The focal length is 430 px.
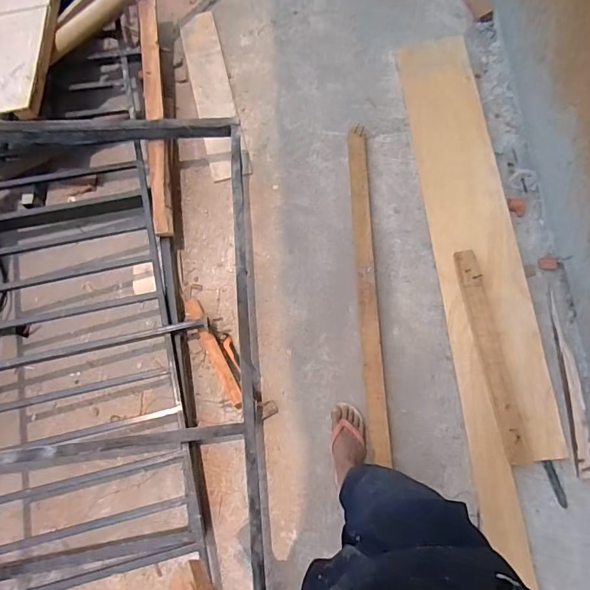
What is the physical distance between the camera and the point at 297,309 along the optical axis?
1379 mm

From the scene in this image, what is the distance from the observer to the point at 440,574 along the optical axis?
15.56 inches

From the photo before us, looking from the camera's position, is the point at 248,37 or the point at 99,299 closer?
the point at 99,299

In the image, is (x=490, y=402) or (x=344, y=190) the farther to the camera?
(x=344, y=190)

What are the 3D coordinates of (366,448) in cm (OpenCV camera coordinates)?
(19.9, 42.5, 120.8)

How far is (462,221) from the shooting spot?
141.5 centimetres

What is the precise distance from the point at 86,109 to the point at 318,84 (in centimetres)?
86.2

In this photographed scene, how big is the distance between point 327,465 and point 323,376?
0.252m

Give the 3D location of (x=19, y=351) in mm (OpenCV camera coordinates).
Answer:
(-872, 180, 1367)

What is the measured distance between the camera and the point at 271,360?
1332 millimetres

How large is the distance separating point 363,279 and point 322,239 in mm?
203

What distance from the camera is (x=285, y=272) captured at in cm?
141.2

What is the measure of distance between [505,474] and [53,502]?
127.5cm

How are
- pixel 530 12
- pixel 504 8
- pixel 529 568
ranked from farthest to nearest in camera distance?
pixel 504 8 → pixel 530 12 → pixel 529 568

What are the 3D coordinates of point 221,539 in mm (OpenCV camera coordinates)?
(-199, 662, 1177)

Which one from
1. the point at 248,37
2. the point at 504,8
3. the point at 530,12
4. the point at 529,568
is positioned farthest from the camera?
the point at 248,37

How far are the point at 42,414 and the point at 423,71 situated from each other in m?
1.723

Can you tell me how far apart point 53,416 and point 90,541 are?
0.376 metres

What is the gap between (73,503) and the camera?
1273 mm

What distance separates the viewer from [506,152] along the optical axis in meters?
1.463

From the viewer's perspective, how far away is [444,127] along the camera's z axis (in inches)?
59.60

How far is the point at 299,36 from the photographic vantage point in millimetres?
1678
